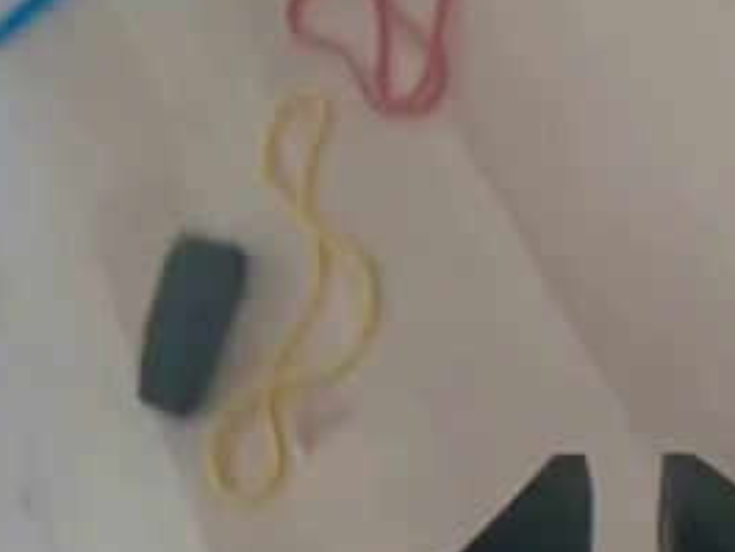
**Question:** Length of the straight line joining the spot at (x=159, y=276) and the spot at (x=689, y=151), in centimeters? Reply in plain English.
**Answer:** The spot at (x=689, y=151) lies at a distance from the spot at (x=159, y=276) of about 17.6 centimeters.

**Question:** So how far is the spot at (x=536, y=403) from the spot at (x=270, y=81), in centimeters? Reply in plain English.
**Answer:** The segment joining the spot at (x=536, y=403) and the spot at (x=270, y=81) has a length of 15.8 centimeters.

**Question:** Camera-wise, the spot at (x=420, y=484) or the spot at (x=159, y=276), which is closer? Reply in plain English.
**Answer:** For the spot at (x=420, y=484) versus the spot at (x=159, y=276), closer to the camera is the spot at (x=420, y=484).

